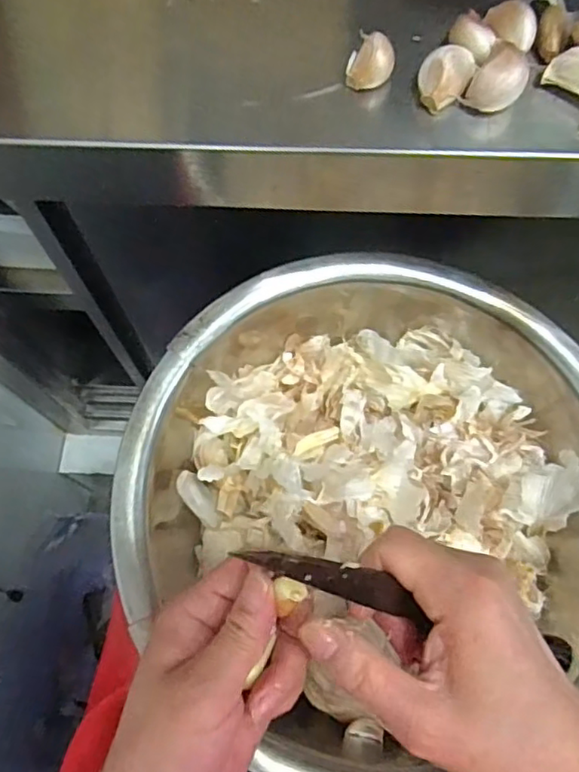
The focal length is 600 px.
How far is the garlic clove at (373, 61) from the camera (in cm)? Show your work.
Edge pixels: (360, 31), (360, 91)
True size: about 3.0 cm
Size in pixels = 91 - 31 = 60 px
Depth = focal length * true size / size in pixels = 600 * 3.0 / 60 = 30.0 cm
